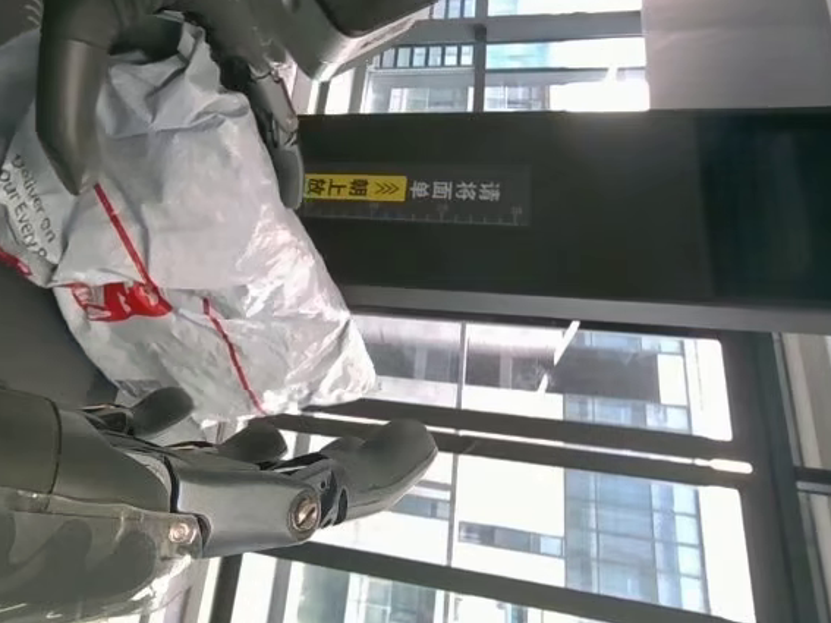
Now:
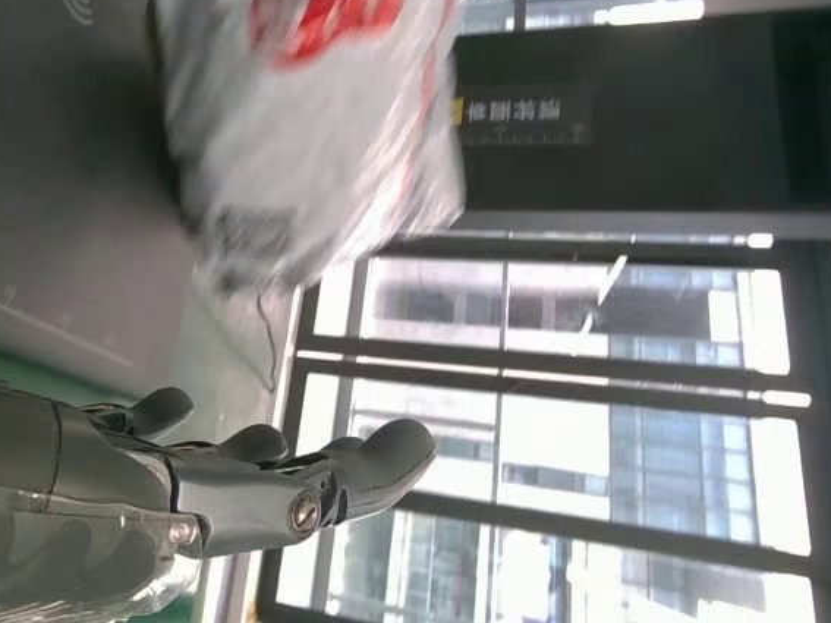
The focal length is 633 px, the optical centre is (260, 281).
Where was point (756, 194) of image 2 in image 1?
[684, 284]
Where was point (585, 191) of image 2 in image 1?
[523, 273]
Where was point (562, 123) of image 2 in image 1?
[501, 205]
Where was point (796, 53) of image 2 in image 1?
[718, 151]
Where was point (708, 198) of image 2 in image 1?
[639, 286]
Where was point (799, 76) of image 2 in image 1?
[721, 174]
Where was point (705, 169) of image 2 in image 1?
[637, 258]
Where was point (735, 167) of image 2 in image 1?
[664, 258]
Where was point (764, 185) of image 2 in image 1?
[691, 276]
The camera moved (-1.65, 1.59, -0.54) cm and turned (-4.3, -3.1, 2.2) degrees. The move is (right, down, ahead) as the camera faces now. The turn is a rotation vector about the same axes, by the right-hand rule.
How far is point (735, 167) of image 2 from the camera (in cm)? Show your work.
Match in image 1: (664, 258)
Lens distortion: small
Without the rotation = (664, 258) rotated by (4.3, 3.1, -2.2) degrees = (715, 192)
Parallax in y = 192 − 167 = 25 px
Pixels from centre = 192 − 281 = -89 px
Depth = (focal length × move down − pixels from centre × move ahead) / parallax = (633 × 1.59 − (-89) × (-0.54)) / 25 = (1006.47 − 48.06) / 25 = 958.41 / 25 = 38.3 cm
